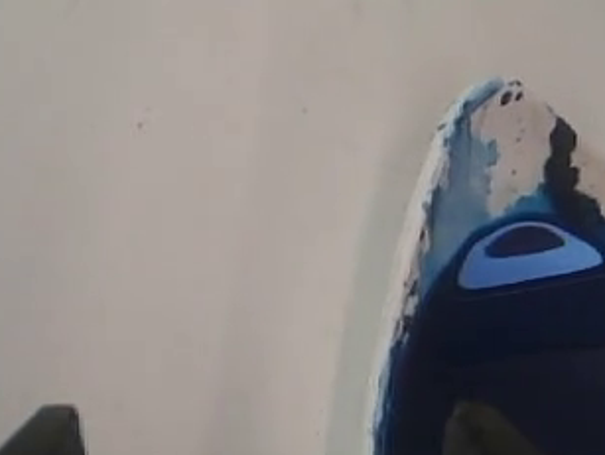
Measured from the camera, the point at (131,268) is 7.9 in away.
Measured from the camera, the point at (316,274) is 9.4 in away.
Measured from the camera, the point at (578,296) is 11.9 in away.
